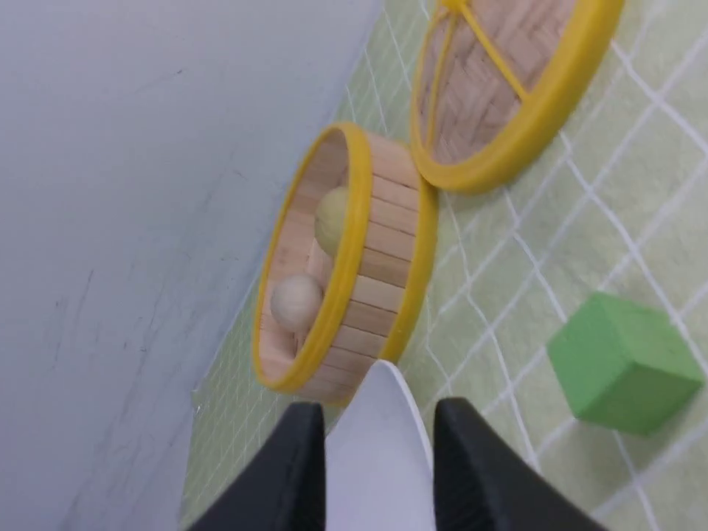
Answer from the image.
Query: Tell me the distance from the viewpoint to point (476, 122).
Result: roughly 39.9 centimeters
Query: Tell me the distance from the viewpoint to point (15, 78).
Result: roughly 72.0 centimeters
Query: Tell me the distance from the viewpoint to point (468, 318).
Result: roughly 39.3 centimeters
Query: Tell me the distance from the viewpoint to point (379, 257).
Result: roughly 43.7 centimeters
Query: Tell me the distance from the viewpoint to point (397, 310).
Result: roughly 44.5 centimeters
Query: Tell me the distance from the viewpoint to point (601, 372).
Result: roughly 24.1 centimeters
